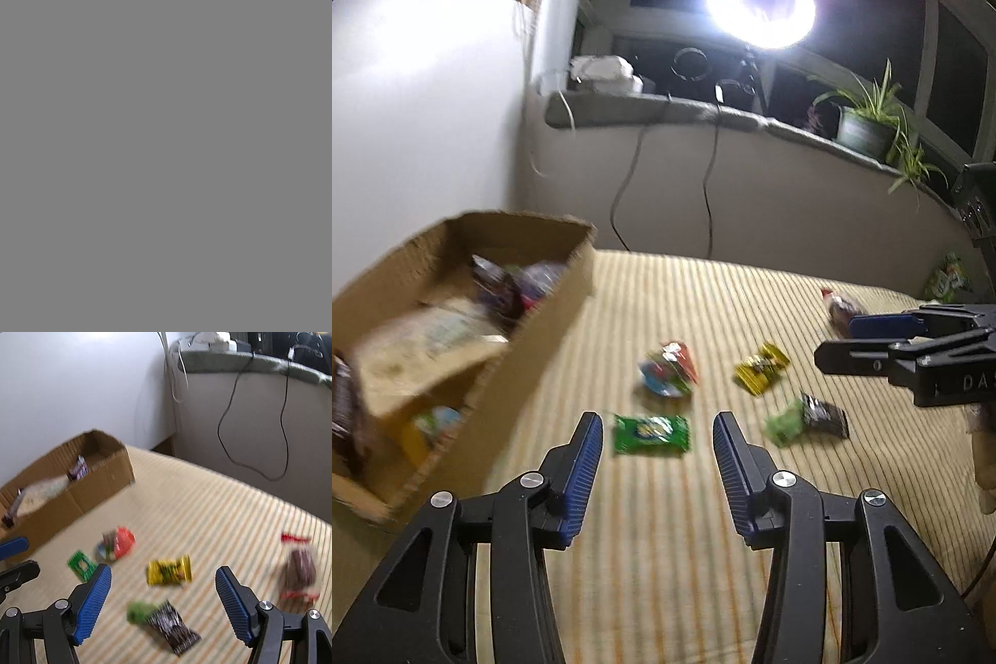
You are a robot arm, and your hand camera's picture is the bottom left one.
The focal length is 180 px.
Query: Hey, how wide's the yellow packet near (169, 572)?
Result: About 2.7 cm.
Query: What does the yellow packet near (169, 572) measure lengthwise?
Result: About 4.8 cm.
